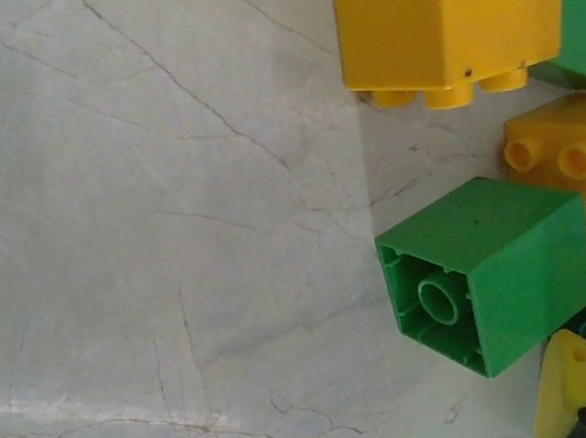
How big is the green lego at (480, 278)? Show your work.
Physical size ≈ 5.3 cm
Opposite edges: (401, 327), (585, 215)
Size in pixels = √((585 - 401)² + (327 - 215)²) = 215 px
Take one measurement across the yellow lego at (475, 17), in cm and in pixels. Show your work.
Physical size ≈ 4.4 cm
Opposite edges: (336, 17), (559, 17)
Size in pixels = 559 - 336 = 223 px
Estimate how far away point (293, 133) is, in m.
0.13
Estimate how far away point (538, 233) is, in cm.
12.6
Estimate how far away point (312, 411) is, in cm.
15.2
